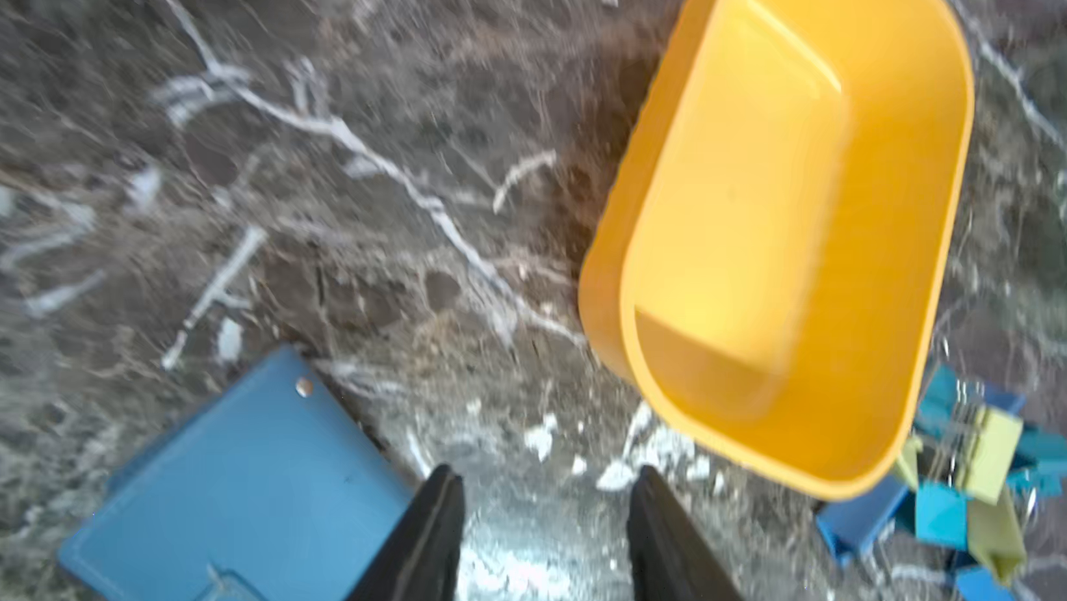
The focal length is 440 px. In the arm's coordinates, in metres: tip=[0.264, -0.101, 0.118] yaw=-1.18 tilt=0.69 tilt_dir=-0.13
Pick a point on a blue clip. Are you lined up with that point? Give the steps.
Blue clip: pixel (852, 521)
Going straight down, the gripper lands at: (460, 388)
Error right in the image ~ 0.223 m
Error up in the image ~ -0.085 m
Image right, in the arm's axes = (cos(yaw), sin(yaw)) = (cos(-1.18), sin(-1.18)) = (0.381, -0.925)
Image up, in the arm's axes = (-sin(yaw), cos(yaw)) = (0.925, 0.381)
Move = error right * image right + error up * image up = 0.223 * (0.381, -0.925) + (-0.085) * (0.925, 0.381) = (0.006, -0.239) m
New position = tip + move = (0.264, -0.101) + (0.006, -0.239) = (0.270, -0.340) m
Distance to move = sqrt(0.006**2 + (-0.239)**2) = 0.239 m
Lined up (within 0.02 m)? 0.239 >= 0.02, so no
